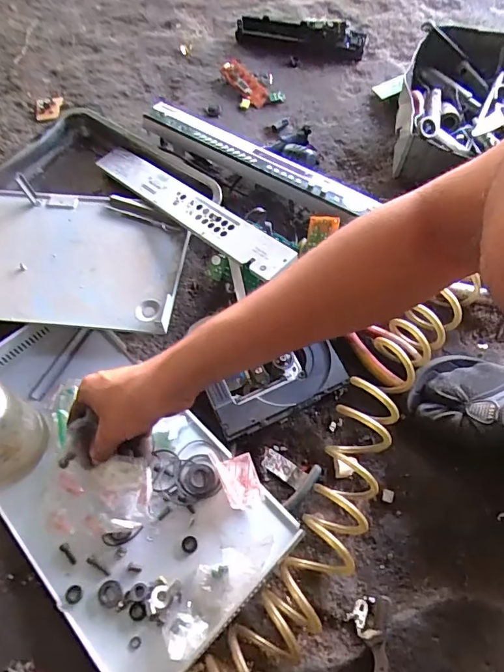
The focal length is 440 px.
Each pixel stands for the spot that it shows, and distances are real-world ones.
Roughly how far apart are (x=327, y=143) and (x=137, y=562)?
2.344 feet

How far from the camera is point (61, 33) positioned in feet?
3.001

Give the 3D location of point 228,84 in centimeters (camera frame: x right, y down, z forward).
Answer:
(-4.5, -47.9, 83.9)

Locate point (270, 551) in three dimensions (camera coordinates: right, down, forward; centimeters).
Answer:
(1.9, 22.4, 45.8)

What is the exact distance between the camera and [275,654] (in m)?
0.465

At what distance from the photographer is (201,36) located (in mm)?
919

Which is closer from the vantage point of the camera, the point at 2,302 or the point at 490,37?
the point at 2,302

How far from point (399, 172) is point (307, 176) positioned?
0.505ft

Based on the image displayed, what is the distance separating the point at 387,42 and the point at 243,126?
1.268ft

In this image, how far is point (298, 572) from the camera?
50.7 centimetres

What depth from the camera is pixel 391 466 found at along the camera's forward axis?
55.7cm

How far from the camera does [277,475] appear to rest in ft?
1.857

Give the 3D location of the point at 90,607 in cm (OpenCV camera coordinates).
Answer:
(-17.2, 28.9, 46.8)

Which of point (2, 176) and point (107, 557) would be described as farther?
point (2, 176)

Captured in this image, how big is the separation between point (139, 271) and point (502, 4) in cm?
99.7

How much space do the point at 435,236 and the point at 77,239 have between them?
506 mm

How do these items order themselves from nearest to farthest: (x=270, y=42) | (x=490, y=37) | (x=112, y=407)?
1. (x=112, y=407)
2. (x=490, y=37)
3. (x=270, y=42)

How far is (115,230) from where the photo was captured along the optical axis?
65.1cm

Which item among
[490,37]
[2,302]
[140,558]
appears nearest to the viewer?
[140,558]

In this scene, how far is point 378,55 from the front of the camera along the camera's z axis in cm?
89.3

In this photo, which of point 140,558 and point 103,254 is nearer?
point 140,558

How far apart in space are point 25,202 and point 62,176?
0.338ft

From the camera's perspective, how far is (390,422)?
1.807ft
